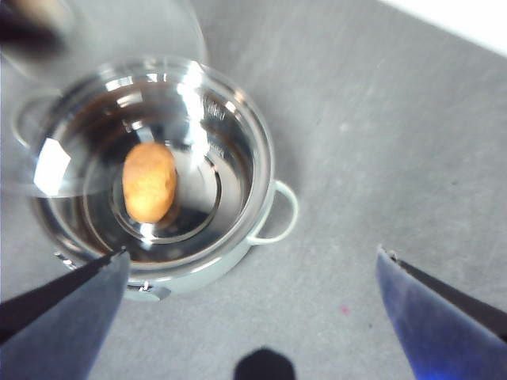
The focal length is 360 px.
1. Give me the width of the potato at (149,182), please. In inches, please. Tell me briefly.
The potato at (149,182) has a width of 2.2 in.
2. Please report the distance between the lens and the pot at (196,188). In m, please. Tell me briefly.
The pot at (196,188) appears at a camera distance of 0.474 m.
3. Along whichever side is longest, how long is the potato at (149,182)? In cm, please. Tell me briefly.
The true length of the potato at (149,182), not its pixel size, is 9.0 cm.
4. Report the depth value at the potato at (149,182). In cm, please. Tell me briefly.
From where the picture was taken, the potato at (149,182) is about 37.6 cm away.
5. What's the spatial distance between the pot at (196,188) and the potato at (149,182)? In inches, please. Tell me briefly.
distance from the pot at (196,188) to the potato at (149,182) is roughly 4.1 in
